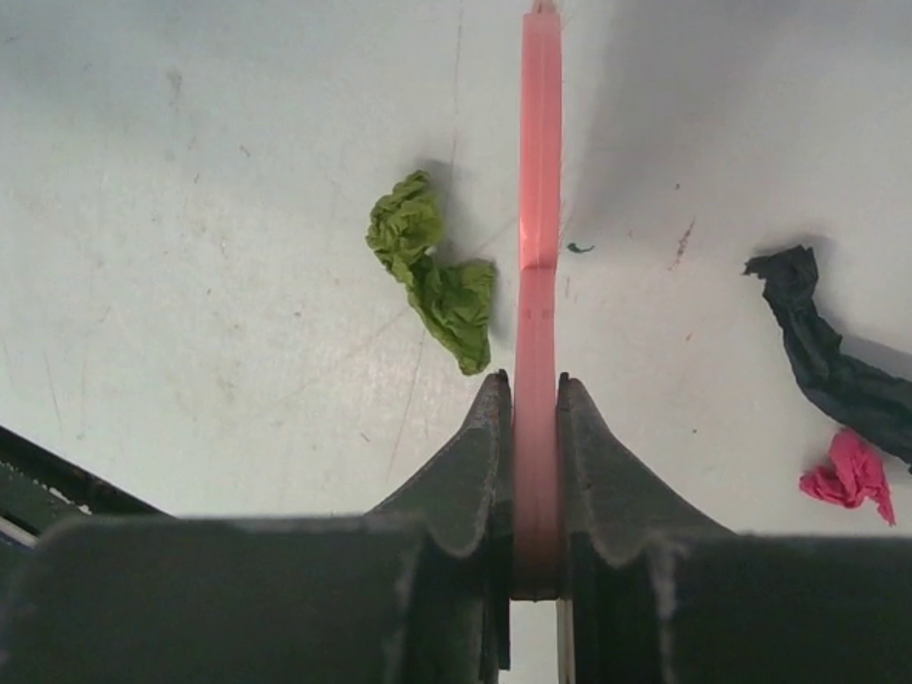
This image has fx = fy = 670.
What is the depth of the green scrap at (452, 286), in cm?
30.6
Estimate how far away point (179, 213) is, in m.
0.370
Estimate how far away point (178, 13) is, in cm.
34.4
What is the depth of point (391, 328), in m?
0.342
